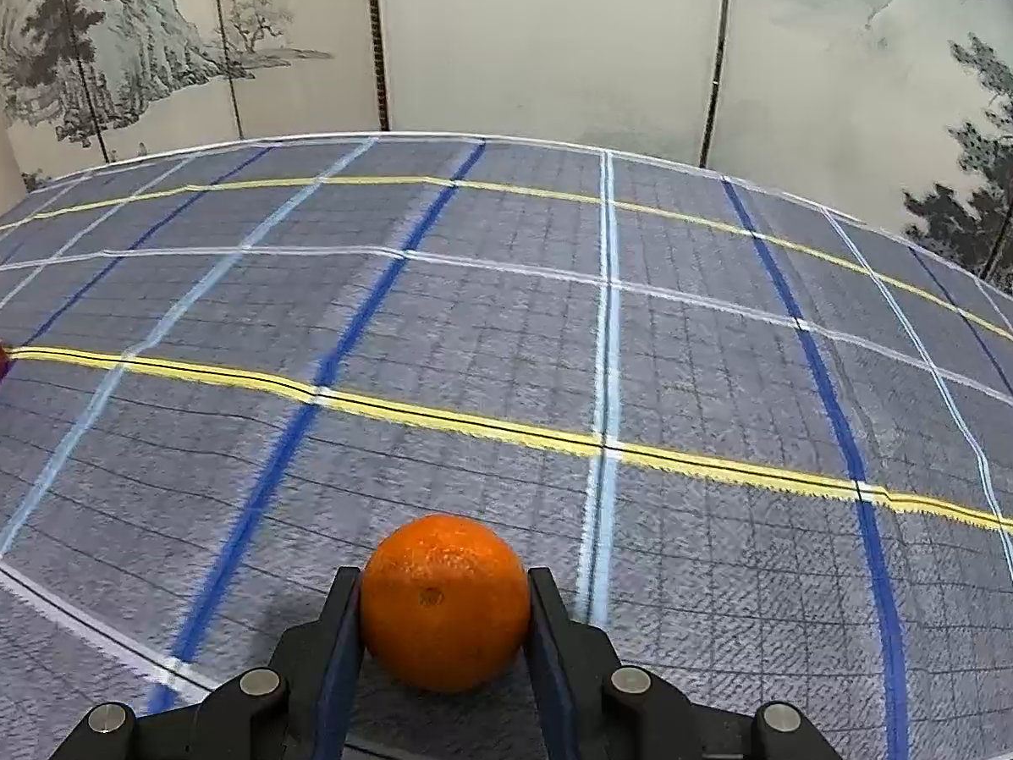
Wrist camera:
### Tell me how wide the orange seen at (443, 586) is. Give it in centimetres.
3.4 centimetres

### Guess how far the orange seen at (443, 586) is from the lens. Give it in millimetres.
98 millimetres

